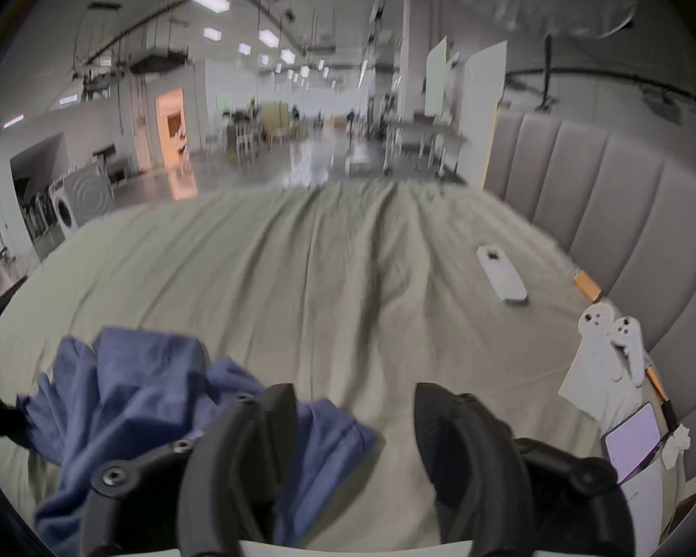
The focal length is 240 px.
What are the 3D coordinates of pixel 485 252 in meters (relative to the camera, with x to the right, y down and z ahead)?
(0.263, -0.051, 0.411)

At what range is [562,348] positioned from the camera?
236 millimetres

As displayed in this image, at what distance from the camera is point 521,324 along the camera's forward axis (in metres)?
0.276

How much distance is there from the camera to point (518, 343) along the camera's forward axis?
9.91 inches

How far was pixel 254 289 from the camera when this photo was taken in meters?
0.339

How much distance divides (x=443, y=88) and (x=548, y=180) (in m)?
3.280

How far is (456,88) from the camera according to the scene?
2.486m

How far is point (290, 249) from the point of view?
1.393ft

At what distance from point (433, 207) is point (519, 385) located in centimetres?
50.3

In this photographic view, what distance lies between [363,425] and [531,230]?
0.628 metres

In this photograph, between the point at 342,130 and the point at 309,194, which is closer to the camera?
the point at 309,194

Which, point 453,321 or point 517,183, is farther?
point 517,183

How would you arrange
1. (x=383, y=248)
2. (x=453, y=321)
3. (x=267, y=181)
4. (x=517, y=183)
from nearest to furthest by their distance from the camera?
(x=453, y=321) → (x=383, y=248) → (x=517, y=183) → (x=267, y=181)

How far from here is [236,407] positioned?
0.242 feet

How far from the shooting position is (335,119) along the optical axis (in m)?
5.597

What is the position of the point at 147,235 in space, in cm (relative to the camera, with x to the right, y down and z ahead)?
(-55.8, -12.2, 50.9)

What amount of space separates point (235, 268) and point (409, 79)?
573.7 cm

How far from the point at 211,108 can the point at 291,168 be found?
439.5 cm

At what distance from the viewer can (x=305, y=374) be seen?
9.20 inches

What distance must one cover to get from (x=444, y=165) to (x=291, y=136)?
175.30 inches

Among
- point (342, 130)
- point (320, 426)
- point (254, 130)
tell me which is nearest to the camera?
point (320, 426)

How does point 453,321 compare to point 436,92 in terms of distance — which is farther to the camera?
point 436,92

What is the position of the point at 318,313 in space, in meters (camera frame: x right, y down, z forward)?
(-0.037, 0.045, 0.302)
